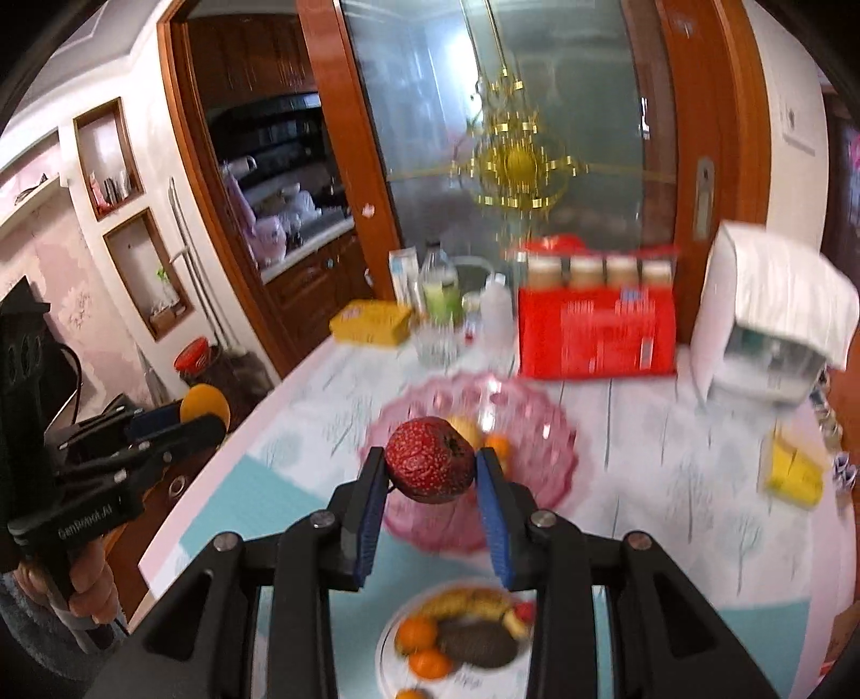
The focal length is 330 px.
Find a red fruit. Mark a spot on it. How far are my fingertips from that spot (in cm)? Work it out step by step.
Where the fingertips would meet: at (434, 460), depth ≈ 12.9 cm
Red fruit: at (430, 460), depth ≈ 10.4 cm
Forward = object depth - fingertip depth = 10.4 - 12.9 = -2.5 cm
Right of the fingertips ≈ -0.1 cm
Down from the fingertips ≈ -0.7 cm
Total distance = sqrt(forward^2 + right^2 + down^2) = sqrt((-2.5)^2 + (-0.1)^2 + (-0.7)^2) = 2.6 cm
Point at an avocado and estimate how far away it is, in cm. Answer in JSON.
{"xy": [477, 649], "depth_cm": 22.2}
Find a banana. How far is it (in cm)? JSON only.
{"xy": [463, 601], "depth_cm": 27.9}
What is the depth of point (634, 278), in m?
0.436
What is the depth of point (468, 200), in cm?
62.2
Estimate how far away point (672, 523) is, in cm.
30.3
